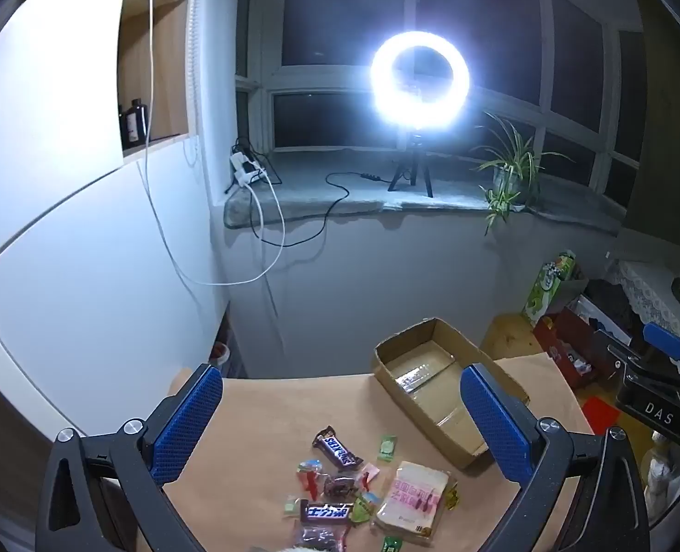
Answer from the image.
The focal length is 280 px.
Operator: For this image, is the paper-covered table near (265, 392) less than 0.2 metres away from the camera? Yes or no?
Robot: No.
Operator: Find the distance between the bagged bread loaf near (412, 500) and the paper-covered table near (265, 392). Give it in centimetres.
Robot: About 30.4 centimetres.
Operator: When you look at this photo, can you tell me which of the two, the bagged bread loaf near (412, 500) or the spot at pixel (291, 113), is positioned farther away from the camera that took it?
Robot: The spot at pixel (291, 113).
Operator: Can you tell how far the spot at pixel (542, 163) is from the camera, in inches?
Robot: About 53.8 inches.
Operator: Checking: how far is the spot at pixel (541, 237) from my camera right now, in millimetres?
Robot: About 792 millimetres.
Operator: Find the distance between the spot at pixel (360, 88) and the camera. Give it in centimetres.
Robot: About 116.6 centimetres.
